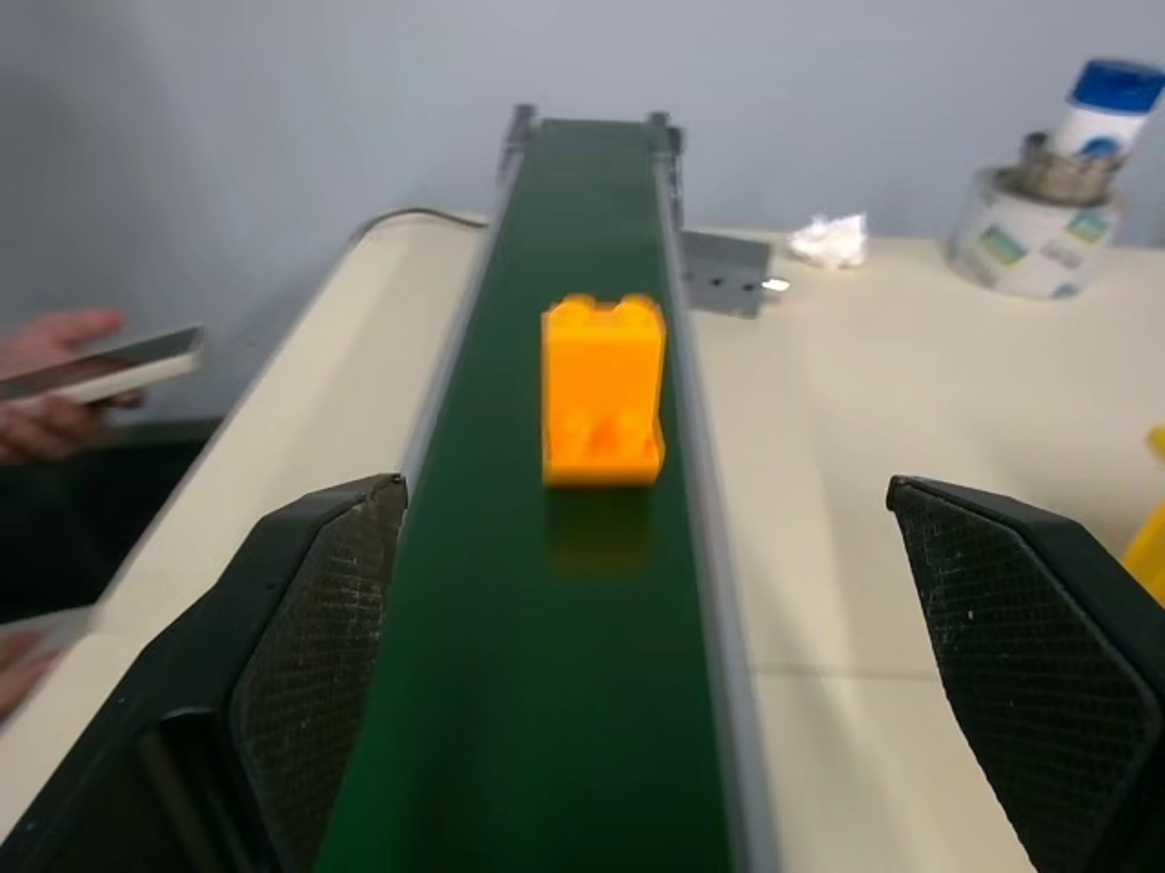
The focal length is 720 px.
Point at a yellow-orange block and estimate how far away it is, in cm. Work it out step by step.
Location: (605, 391)
Opposite edges: (603, 304), (603, 484)
Span in the image = 484 − 304 = 180 px
True span ≈ 4.8 cm
Distance from the camera = focal length × true span ÷ span in the image = 720 × 4.8 ÷ 180 = 19.2 cm
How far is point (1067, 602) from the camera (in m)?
0.066
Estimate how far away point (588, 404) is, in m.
0.187
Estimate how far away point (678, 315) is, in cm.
28.8
